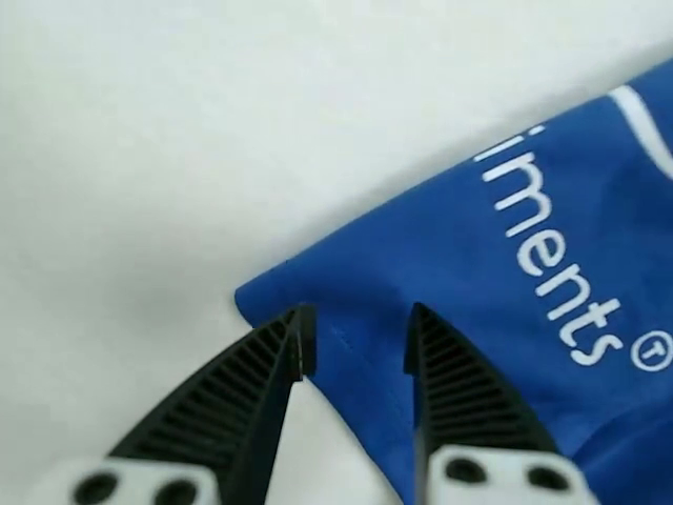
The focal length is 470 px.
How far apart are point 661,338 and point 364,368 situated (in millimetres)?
94

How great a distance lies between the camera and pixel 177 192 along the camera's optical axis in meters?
0.136

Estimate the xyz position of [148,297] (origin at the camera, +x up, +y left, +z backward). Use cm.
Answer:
(-1.4, 5.9, -15.0)

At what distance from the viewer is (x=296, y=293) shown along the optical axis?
5.66 inches

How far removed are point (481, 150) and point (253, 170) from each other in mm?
64

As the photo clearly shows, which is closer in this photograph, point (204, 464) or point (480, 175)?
point (204, 464)

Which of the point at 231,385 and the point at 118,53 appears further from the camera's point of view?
the point at 118,53

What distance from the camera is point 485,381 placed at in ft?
0.325

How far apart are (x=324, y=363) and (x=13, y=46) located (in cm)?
12.2

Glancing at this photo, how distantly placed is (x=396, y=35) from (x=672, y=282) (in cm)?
11.1

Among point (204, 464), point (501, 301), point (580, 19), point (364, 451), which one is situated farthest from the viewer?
point (364, 451)

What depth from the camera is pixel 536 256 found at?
142 millimetres

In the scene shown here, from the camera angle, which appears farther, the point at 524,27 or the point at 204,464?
the point at 524,27

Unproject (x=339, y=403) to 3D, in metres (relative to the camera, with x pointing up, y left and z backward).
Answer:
(-0.051, -0.001, -0.161)

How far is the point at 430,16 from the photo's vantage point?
0.391 feet

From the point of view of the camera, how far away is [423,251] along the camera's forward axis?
138 mm

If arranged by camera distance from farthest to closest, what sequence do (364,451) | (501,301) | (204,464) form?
(364,451) → (501,301) → (204,464)

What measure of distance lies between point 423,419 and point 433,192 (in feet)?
0.219

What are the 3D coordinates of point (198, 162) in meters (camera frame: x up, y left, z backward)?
(0.025, 0.039, -0.133)

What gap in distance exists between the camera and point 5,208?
5.38 inches

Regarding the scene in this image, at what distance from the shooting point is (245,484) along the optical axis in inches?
3.24

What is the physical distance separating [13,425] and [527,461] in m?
0.176

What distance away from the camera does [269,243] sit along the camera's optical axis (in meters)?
0.143
